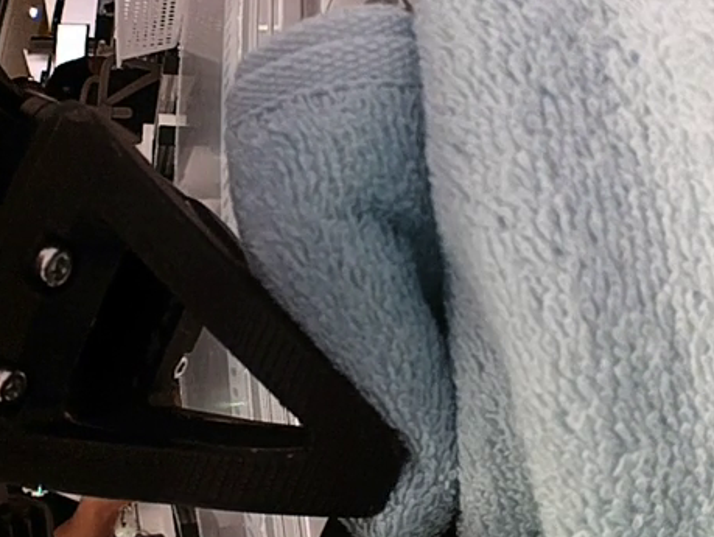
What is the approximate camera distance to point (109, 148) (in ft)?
0.23

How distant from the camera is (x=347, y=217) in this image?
0.228ft

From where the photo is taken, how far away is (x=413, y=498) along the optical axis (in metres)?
0.07

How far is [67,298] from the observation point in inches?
2.86

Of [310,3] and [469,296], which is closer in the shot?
[469,296]

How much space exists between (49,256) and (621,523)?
3.38 inches

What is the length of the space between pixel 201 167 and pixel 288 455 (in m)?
0.38

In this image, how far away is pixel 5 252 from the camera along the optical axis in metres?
0.07

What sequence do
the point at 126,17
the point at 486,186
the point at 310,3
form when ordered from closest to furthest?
the point at 486,186, the point at 310,3, the point at 126,17

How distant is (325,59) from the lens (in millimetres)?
67

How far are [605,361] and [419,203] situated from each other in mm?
32

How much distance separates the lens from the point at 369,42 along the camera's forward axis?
66 mm

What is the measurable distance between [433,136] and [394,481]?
49mm

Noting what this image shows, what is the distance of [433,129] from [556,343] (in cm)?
3.0

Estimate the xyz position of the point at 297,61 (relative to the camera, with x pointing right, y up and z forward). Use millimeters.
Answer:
(-8, 28, 68)

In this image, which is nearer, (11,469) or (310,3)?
(11,469)

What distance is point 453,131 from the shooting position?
0.06 meters

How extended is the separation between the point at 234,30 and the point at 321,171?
0.28 m

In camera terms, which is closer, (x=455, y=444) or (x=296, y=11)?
(x=455, y=444)

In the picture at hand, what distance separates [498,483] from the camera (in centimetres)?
6.7

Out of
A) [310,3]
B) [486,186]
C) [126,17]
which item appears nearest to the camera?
[486,186]

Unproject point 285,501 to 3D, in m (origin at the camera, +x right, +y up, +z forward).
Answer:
(-0.011, -0.035, 0.074)

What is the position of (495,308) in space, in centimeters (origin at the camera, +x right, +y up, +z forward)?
(1.6, -0.5, 6.2)
